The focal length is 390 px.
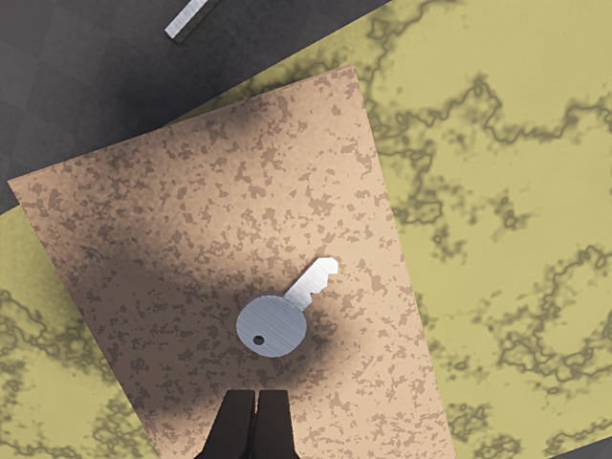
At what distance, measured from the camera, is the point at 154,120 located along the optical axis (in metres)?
0.17

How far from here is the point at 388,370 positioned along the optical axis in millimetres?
144

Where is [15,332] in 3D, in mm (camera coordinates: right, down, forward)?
(-153, 54, 205)

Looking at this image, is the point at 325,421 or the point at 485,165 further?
the point at 485,165

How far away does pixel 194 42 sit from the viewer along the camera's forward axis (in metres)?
0.16

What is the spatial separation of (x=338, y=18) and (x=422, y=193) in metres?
0.08

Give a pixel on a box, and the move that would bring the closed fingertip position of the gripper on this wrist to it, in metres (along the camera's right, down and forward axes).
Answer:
(236,236), offset (-0.011, -0.044, 0.034)

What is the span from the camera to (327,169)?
0.400 ft

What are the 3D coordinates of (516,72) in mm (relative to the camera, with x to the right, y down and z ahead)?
(91, -68, 167)

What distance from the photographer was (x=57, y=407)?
0.722ft

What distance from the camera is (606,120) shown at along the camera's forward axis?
0.17 m

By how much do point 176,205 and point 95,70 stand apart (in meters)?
0.09

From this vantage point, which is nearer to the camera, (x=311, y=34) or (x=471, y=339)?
(x=311, y=34)

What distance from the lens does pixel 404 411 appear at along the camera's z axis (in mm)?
150

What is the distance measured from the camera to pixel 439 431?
153mm

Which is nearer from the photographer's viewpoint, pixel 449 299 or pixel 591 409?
pixel 449 299

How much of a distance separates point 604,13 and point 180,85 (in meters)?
0.18

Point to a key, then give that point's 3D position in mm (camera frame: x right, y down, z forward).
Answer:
(283,312), at (-8, 28, 133)

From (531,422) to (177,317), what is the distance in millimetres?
210
